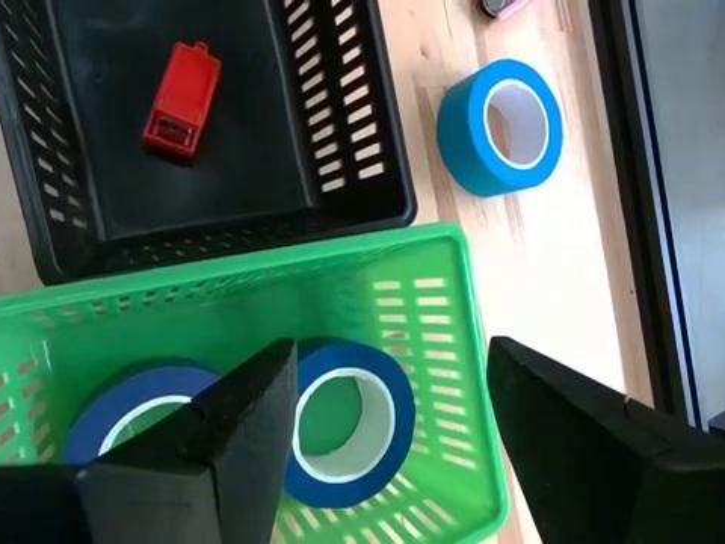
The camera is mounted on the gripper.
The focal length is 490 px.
What is the Euclidean distance from the gripper fingertips to the blue tape roll at pixel x=506, y=88 in inches?
Around 7.0 inches
Is the green bin at pixel x=27, y=349 less than 3 inches away from the gripper tips or not? Yes or no?
No
Quick one: in the hand's frame, is the black bin at pixel x=295, y=179 up or down from the tool line, and how far in inches?
Up by 0.8 inches
how much left or right till im lined up with the black bin at pixel x=295, y=179
I need it in inches.
Left by 1.3 inches
I need the approach-axis distance from the fingertips to the black bin at pixel x=295, y=179. I need it in inches.
Around 4.2 inches
